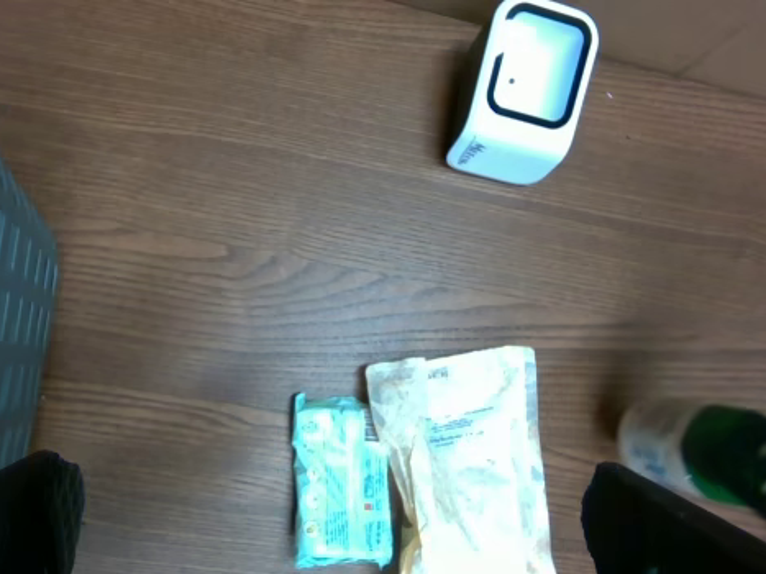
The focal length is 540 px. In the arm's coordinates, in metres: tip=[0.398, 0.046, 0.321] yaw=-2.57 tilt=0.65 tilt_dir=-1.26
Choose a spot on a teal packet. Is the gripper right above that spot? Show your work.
Teal packet: at (343, 533)
Where the gripper would land: (247, 408)
Gap right in the picture ≈ 0.070 m
Gap up in the picture ≈ -0.088 m
Picture right, in the arm's axes = (cos(yaw), sin(yaw)) = (cos(-2.57), sin(-2.57)) = (-0.841, -0.541)
Picture up, in the arm's axes = (-sin(yaw), cos(yaw)) = (0.541, -0.841)
Move = gap right × picture right + gap up × picture up = 0.070 × (-0.841, -0.541) + (-0.088) × (0.541, -0.841) = (-0.106, 0.036) m
Goal = tip + move = (0.398, 0.046) + (-0.106, 0.036) = (0.292, 0.082) m
Length of the move = √((-0.106)² + 0.036²) = 0.112 m
Lined up (within 0.02 m)? 0.112 ≥ 0.02, so no
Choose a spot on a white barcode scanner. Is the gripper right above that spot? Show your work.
White barcode scanner: at (532, 54)
Where the gripper would land: (247, 408)
Gap right in the picture ≈ 0.208 m
Gap up in the picture ≈ 0.273 m
Picture right, in the arm's axes = (cos(yaw), sin(yaw)) = (cos(-2.57), sin(-2.57)) = (-0.841, -0.541)
Picture up, in the arm's axes = (-sin(yaw), cos(yaw)) = (0.541, -0.841)
Move = gap right × picture right + gap up × picture up = 0.208 × (-0.841, -0.541) + 0.273 × (0.541, -0.841) = (-0.027, -0.342) m
Goal = tip + move = (0.398, 0.046) + (-0.027, -0.342) = (0.371, -0.296) m
Length of the move = √((-0.027)² + (-0.342)²) = 0.343 m
Lined up (within 0.02 m)? 0.343 ≥ 0.02, so no
